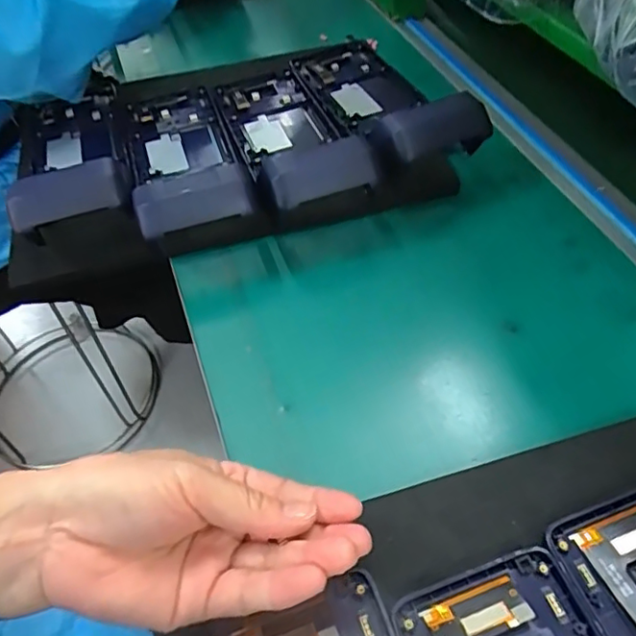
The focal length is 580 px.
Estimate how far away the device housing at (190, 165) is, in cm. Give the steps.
Endpoints: (169, 92), (196, 228)
Real span ≈ 11.2 cm
Apparent span = sqrt((196 - 169)^2 + (228 - 92)^2) = 139 px
Depth = focal length * real span / apparent span = 580 * 11.2 / 139 = 46.7 cm
